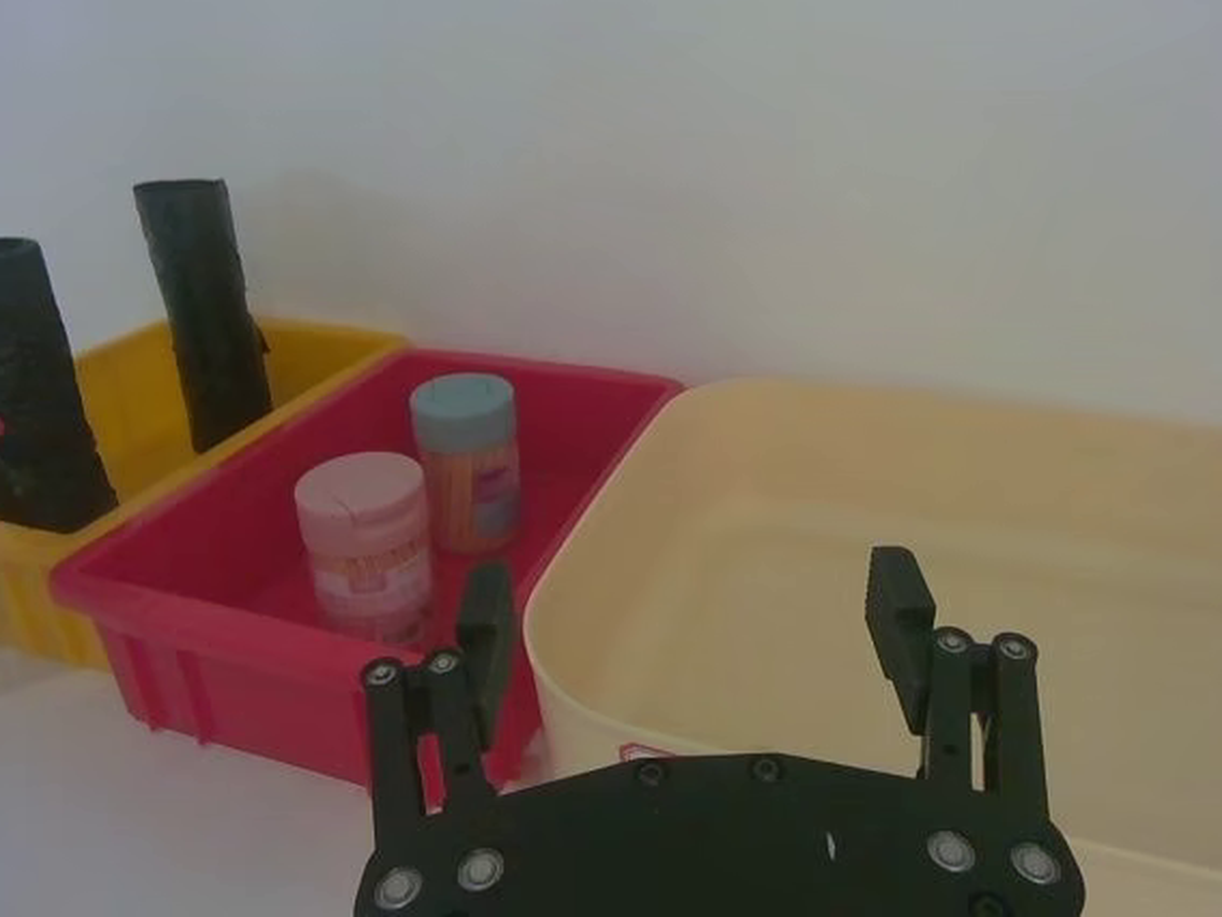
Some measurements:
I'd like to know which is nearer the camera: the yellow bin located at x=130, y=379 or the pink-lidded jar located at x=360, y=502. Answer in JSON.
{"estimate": "pink-lidded jar"}
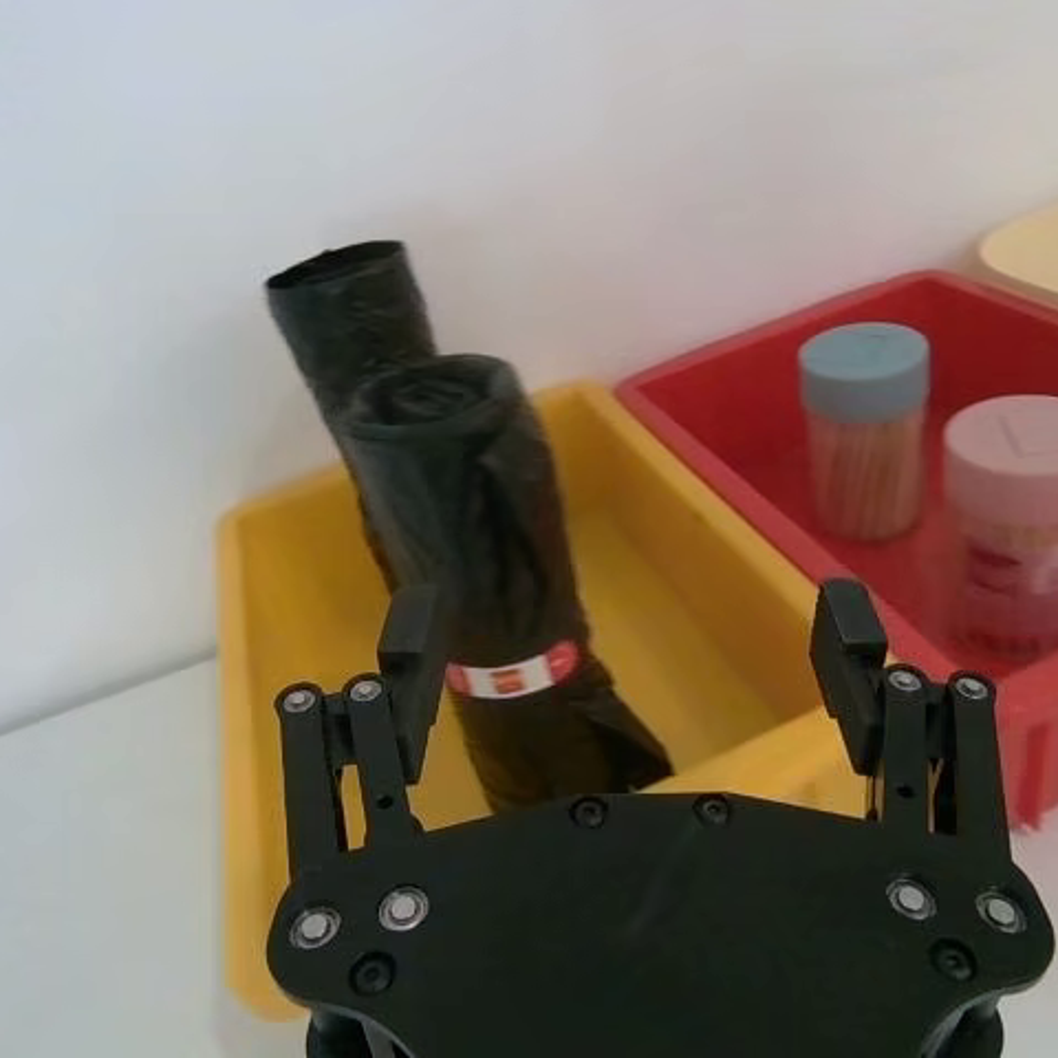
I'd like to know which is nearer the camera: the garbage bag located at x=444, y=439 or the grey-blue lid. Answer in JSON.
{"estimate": "garbage bag"}
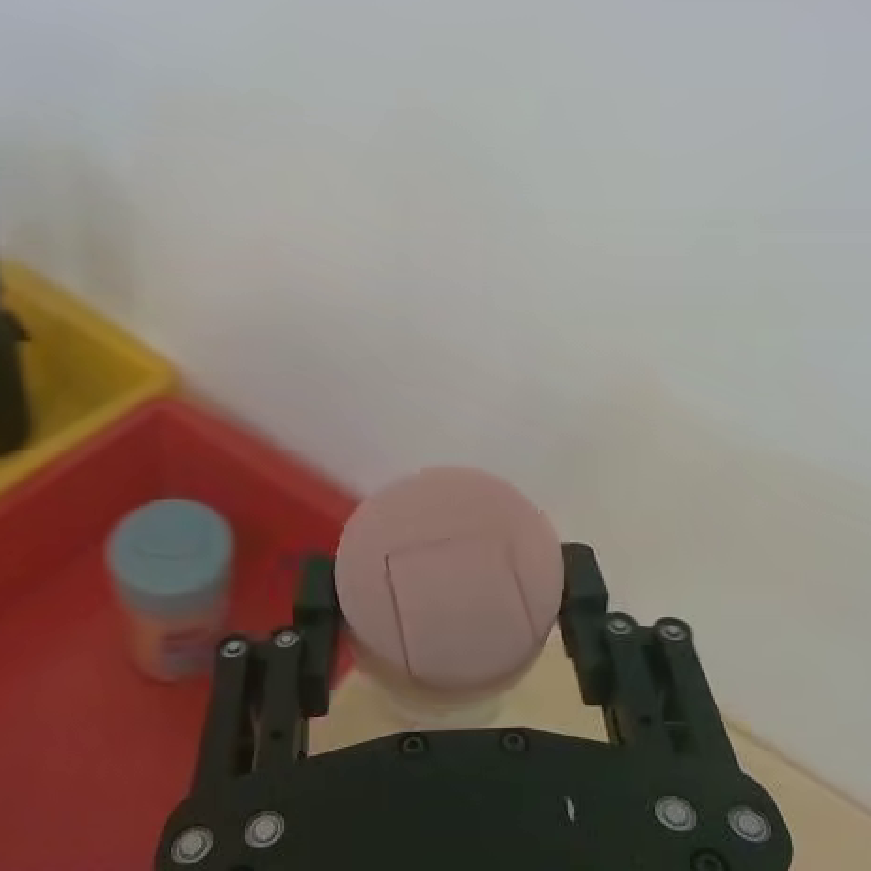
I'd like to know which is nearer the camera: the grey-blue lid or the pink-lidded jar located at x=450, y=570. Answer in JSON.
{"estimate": "pink-lidded jar"}
